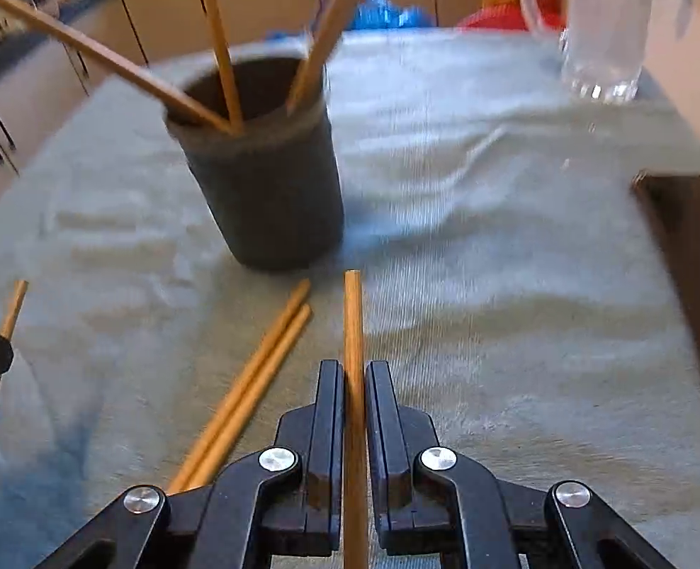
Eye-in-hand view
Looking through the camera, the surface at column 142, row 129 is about 39.5cm away.
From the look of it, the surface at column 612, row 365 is 18.5cm from the camera.
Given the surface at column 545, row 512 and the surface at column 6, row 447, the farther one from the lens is the surface at column 6, row 447.
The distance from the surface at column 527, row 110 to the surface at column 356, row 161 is 15.2cm.
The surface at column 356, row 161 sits 30.4cm from the camera.
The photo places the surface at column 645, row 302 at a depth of 20.1cm.
